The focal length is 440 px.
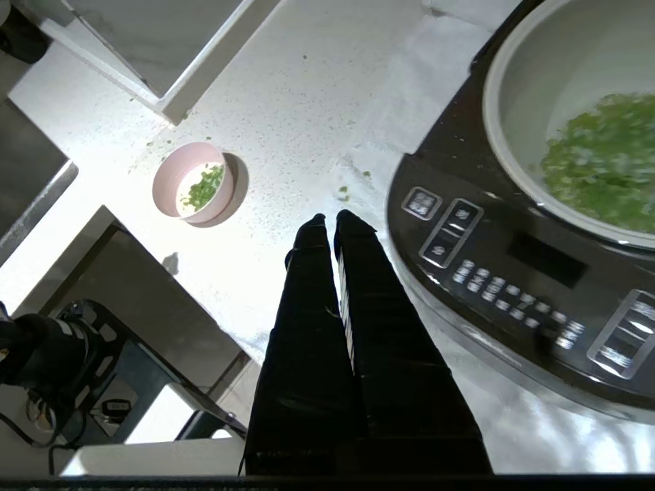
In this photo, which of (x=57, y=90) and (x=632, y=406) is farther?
(x=57, y=90)

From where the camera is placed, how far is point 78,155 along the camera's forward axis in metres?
0.76

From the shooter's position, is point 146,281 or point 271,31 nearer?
point 271,31

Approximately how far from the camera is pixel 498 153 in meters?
0.32

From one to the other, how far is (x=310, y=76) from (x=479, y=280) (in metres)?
0.48

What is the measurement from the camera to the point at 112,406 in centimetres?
52.6

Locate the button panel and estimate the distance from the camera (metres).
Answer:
(546, 286), 0.262 metres

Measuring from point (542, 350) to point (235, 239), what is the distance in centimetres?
42.1

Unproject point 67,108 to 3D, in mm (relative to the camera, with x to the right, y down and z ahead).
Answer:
(-511, -269, 824)

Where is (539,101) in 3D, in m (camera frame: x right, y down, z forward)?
(0.191, -0.131, 0.408)

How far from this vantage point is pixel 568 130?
1.383 feet

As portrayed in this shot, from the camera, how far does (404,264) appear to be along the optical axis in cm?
30.7

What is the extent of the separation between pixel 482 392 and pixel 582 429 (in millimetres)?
83

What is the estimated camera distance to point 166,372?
51.8 centimetres

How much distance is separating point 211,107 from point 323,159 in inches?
9.26

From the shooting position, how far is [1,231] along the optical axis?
3.504 feet

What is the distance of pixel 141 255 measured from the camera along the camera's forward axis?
0.84 metres

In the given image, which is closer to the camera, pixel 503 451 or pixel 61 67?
pixel 503 451
